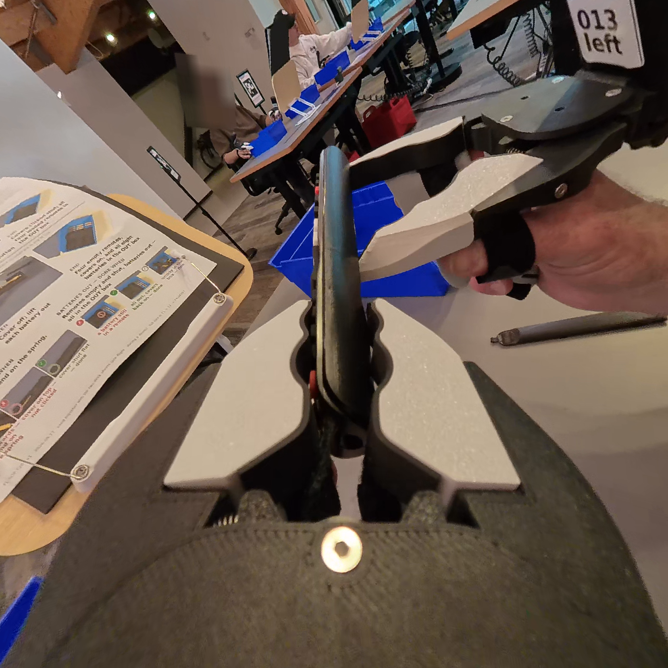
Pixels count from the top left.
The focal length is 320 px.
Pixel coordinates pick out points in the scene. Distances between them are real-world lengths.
need distance the point at <66, 276> to the point at <574, 180>
Tell me briefly.
Straight line: 44.0cm.
How far away from the viewer does the point at <618, 100> sit? Tell me briefly.
13.2cm from the camera.
Which is the more faraway one, the point at <557, 162> or the point at <453, 16>? Tell me briefly.
Probably the point at <453, 16>.
Can you see whether the point at <66, 276> or the point at <646, 416> is farther from the camera? Tell me briefly.
The point at <66, 276>, I'd say.
Which one's further back, the point at <12, 100> or the point at <574, 180>? Answer in a sentence.
The point at <12, 100> is further.
